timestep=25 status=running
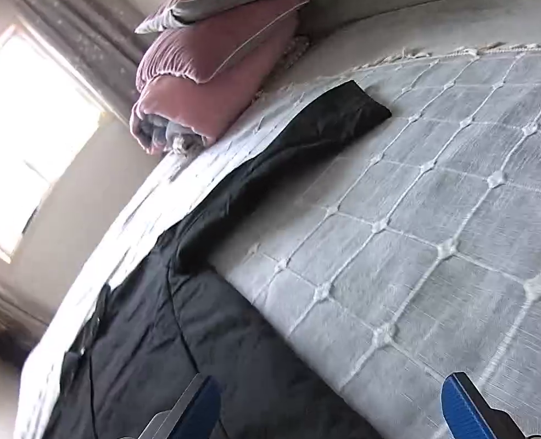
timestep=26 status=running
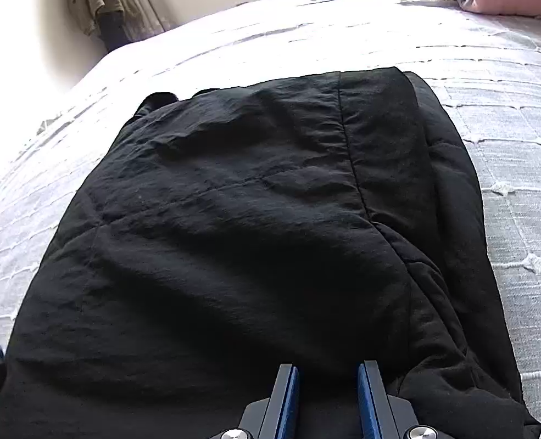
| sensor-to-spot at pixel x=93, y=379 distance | 4.9 inches |
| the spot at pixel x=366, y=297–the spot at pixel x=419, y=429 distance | 2.1 inches |
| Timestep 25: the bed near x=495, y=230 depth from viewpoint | 7.2 inches |
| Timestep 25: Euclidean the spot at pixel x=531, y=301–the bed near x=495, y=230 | 2.3 inches |
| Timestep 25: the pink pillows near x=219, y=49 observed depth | 32.1 inches |
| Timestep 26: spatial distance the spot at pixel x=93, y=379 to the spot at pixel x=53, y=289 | 2.6 inches |
